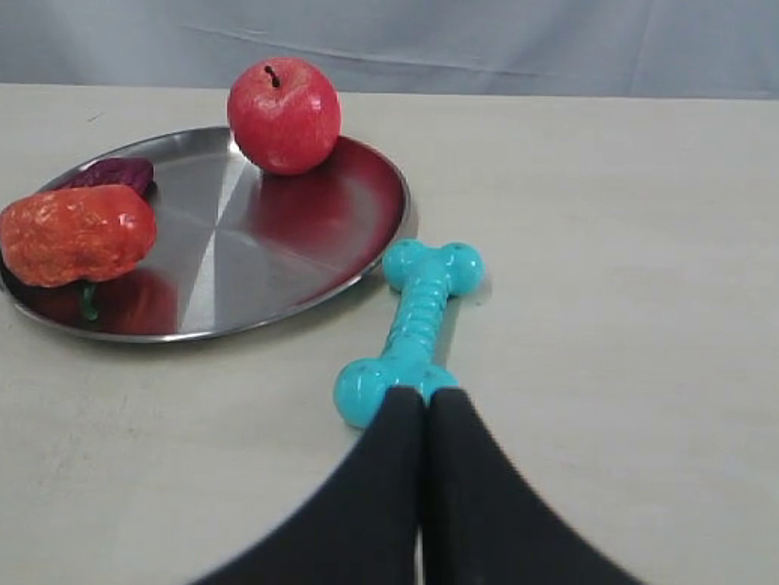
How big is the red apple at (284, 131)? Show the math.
True size: about 8.4 cm
Opposite edges: (284, 57), (284, 175)
Size in pixels = 175 - 57 = 118 px
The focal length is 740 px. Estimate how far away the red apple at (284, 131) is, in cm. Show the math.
Depth = focal length * true size / size in pixels = 740 * 8.4 / 118 = 52.7 cm
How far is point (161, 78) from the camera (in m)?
1.140
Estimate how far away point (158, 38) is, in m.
1.101
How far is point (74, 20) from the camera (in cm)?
108.6
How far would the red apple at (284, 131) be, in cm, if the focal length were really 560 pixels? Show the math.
Depth = focal length * true size / size in pixels = 560 * 8.4 / 118 = 39.9 cm
